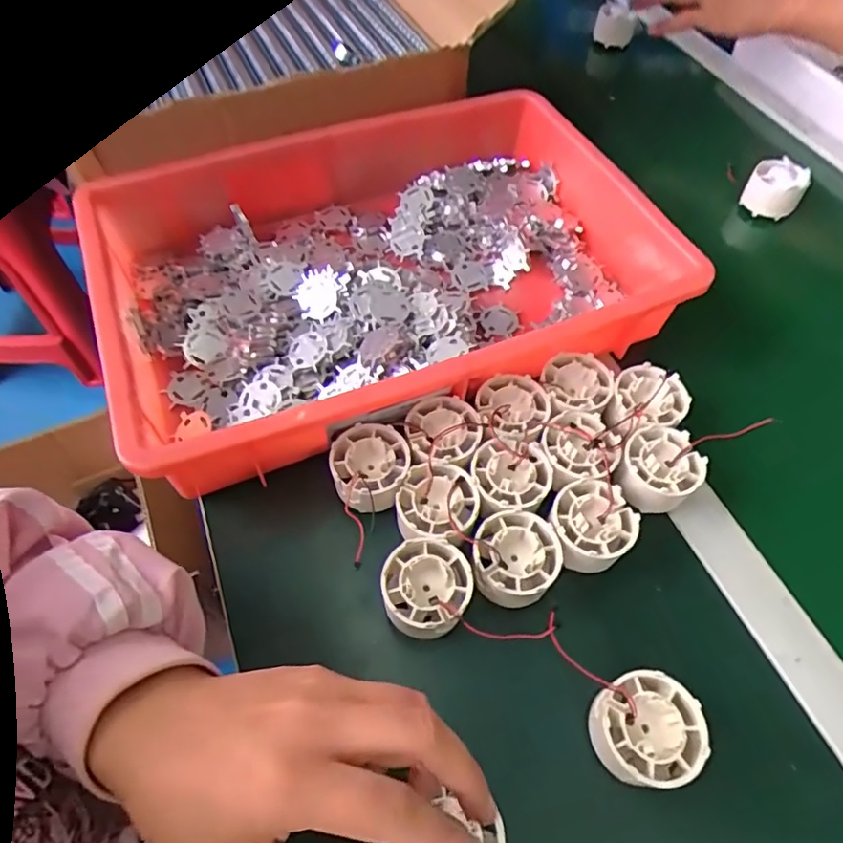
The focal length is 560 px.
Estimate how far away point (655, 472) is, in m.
0.366
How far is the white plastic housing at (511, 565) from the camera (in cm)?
34.8
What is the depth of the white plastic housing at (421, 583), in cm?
33.8
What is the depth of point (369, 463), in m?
0.366
